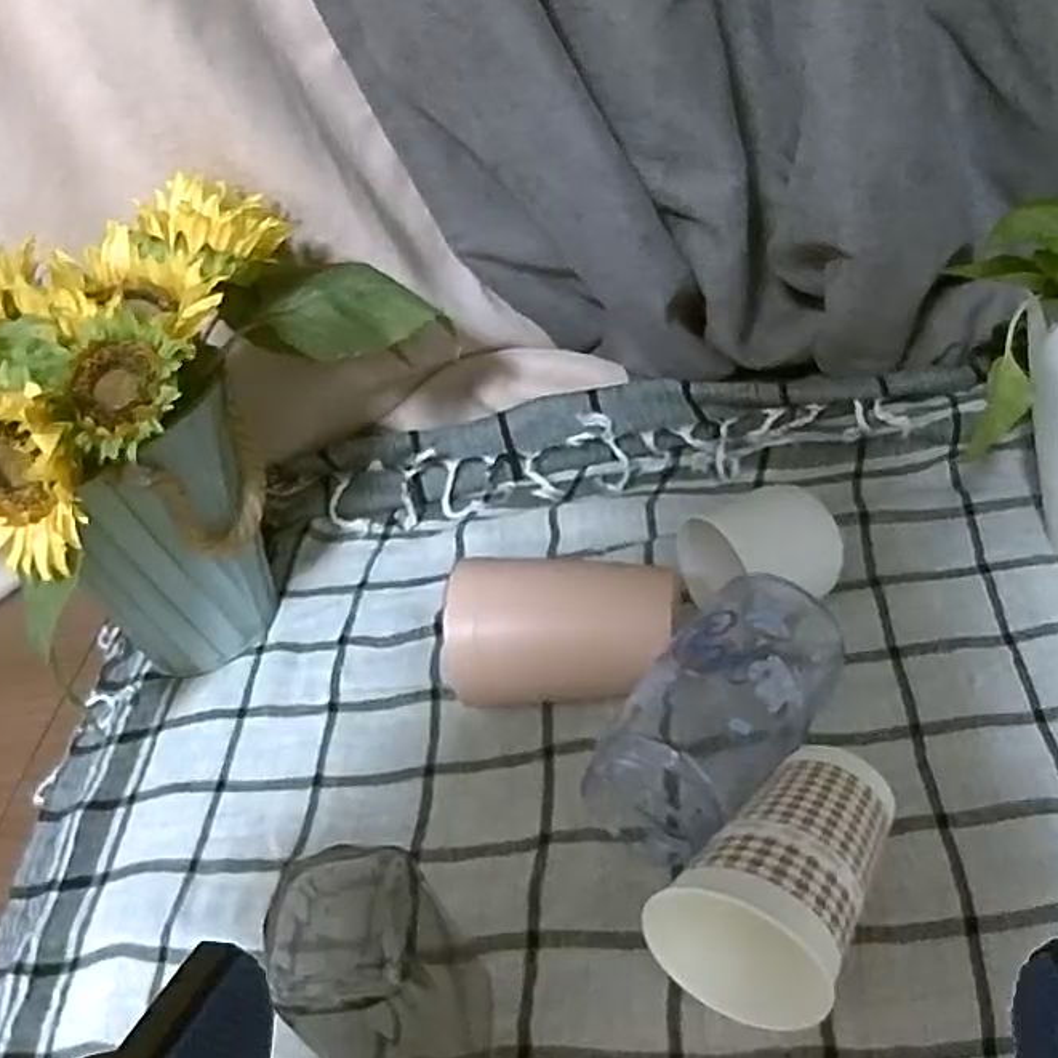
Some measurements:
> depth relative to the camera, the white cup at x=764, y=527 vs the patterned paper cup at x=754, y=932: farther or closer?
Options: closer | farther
farther
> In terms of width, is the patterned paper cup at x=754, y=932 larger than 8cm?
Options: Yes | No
No
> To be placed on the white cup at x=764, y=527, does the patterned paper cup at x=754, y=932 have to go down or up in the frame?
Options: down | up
up
